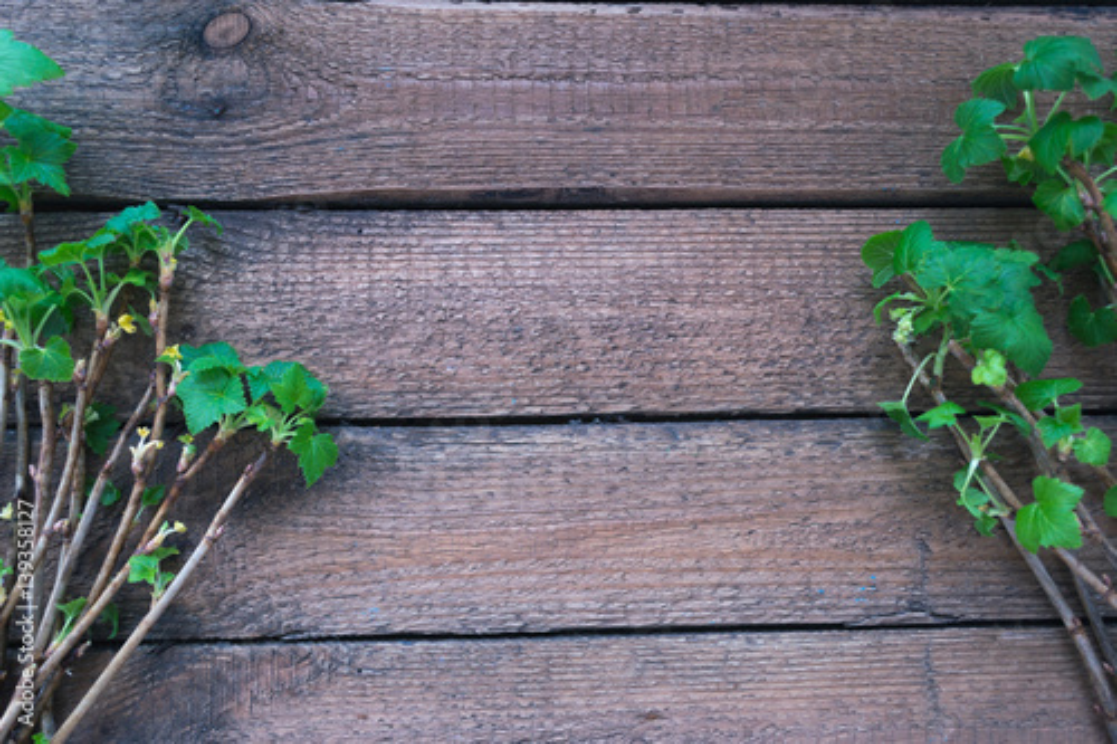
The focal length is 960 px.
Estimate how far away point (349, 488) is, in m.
0.577
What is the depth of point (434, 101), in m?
0.590
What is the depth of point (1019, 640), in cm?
59.1
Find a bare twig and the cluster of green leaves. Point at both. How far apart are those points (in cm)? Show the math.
Bare twig: at (161, 602), depth: about 53.5 cm
Cluster of green leaves: at (995, 345), depth: about 53.3 cm
Gap across the image: about 48.8 cm
Depth gap = 53.5 - 53.3 = 0.2 cm
Total distance = sqrt(gap across the image^2 + depth gap^2) = sqrt(48.8^2 + 0.2^2) = 48.8 cm
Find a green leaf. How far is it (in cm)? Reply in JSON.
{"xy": [1055, 63], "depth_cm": 53.1}
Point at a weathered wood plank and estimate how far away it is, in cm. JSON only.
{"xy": [602, 535], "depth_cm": 58.0}
